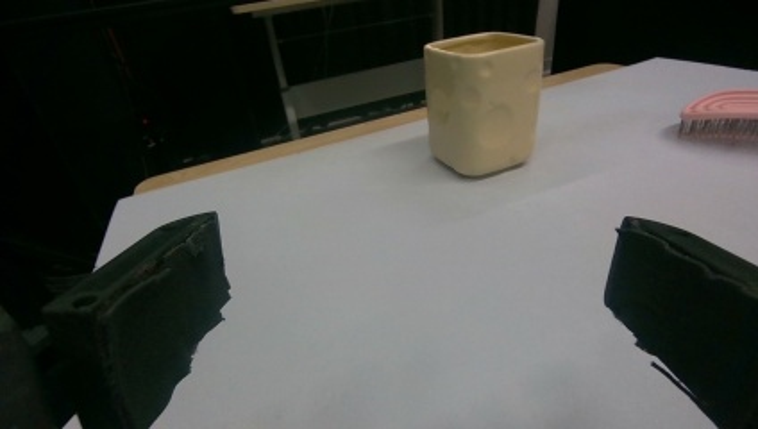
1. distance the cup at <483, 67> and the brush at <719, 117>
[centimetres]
roughly 24.7 centimetres
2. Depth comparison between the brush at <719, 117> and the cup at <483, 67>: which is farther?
the brush
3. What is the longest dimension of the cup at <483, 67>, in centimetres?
roughly 13.8 centimetres
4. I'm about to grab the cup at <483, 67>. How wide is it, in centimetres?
roughly 9.5 centimetres
